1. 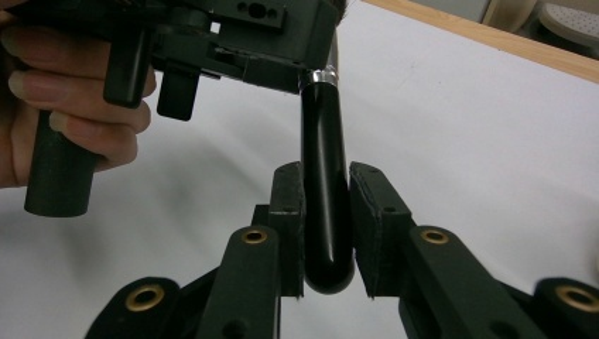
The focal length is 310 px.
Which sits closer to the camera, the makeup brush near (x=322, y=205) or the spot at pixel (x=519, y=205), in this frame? makeup brush near (x=322, y=205)
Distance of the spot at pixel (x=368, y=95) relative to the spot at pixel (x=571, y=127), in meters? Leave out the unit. 0.172
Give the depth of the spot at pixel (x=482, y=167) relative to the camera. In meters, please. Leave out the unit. 0.233
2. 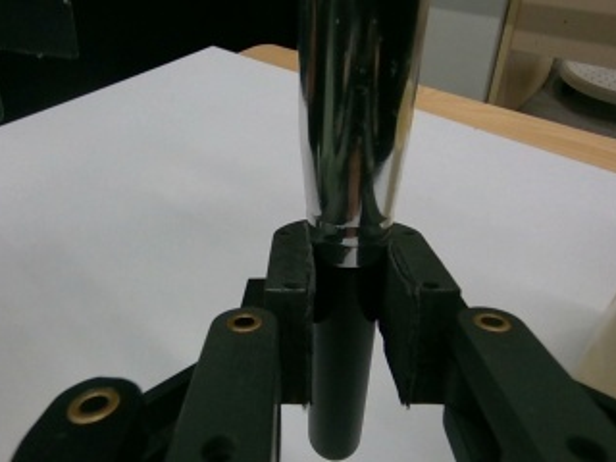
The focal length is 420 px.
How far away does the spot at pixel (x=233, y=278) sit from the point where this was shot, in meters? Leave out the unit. 0.268
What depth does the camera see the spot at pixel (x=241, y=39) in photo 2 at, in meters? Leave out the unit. 1.430
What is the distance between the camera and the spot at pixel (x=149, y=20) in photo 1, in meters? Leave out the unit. 0.102
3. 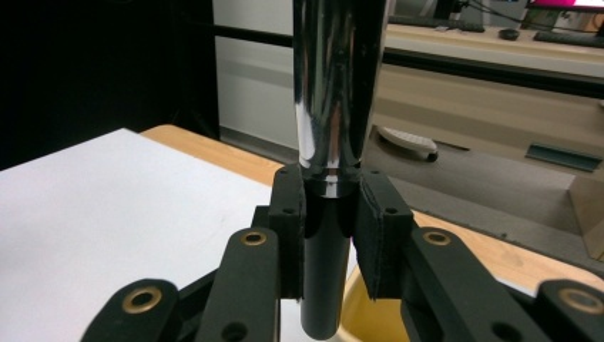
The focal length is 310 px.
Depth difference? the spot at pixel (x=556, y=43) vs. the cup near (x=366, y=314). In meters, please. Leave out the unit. 0.887
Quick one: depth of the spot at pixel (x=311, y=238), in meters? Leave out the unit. 0.093
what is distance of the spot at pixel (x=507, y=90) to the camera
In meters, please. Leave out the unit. 1.103
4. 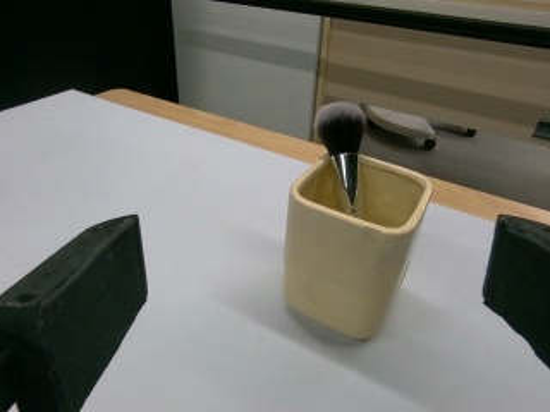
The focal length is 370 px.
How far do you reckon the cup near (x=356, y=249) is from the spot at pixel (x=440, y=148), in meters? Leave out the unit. 1.828
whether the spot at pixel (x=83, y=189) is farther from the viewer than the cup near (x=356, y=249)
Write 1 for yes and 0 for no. 1
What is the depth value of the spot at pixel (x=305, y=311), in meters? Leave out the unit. 0.278
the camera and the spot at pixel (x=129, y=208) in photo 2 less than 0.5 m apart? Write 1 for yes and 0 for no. 1
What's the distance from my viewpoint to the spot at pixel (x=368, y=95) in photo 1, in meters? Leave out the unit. 0.297
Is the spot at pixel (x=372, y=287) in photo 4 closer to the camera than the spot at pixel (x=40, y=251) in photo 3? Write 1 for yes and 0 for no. 1
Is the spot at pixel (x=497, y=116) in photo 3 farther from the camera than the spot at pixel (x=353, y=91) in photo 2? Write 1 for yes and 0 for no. 1
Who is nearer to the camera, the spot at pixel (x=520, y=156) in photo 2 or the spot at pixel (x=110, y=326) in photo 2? spot at pixel (x=110, y=326) in photo 2
